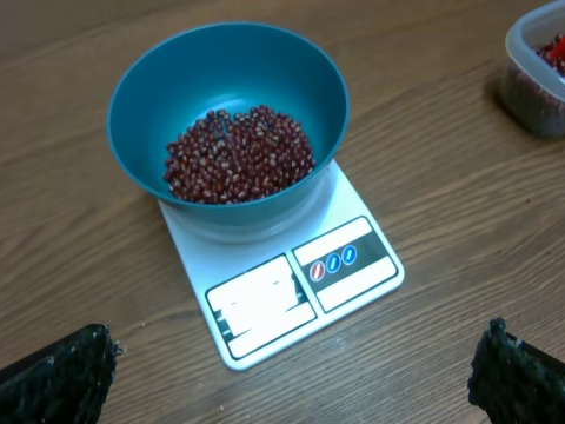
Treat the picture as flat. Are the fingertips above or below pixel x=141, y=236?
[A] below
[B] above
A
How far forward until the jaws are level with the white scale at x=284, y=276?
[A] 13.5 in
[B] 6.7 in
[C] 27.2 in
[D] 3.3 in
B
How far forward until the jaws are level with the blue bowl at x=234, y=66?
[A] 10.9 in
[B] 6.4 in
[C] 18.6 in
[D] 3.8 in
A
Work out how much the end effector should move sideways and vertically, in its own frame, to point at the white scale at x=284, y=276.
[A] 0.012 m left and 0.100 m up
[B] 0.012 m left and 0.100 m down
B
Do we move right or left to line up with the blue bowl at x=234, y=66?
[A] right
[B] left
B
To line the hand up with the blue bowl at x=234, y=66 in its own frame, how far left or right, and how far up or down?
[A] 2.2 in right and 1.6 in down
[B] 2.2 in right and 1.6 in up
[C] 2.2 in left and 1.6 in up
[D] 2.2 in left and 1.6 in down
C
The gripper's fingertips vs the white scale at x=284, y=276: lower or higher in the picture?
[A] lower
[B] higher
A
